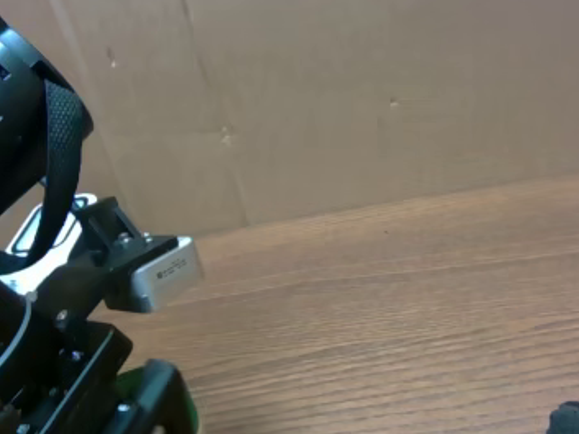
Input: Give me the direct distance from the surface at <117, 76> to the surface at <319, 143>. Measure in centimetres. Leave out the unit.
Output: 23.9
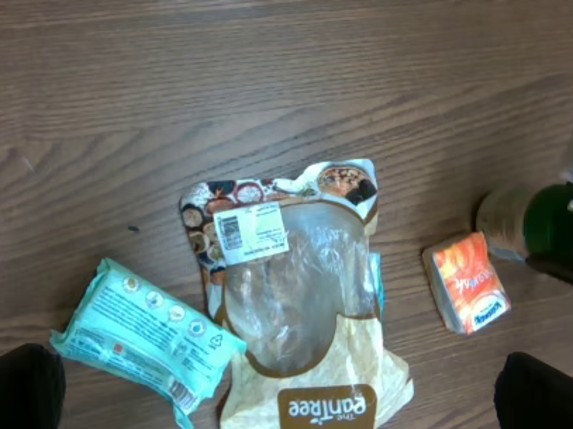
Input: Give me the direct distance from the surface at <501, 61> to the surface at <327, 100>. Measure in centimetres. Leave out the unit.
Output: 18.6
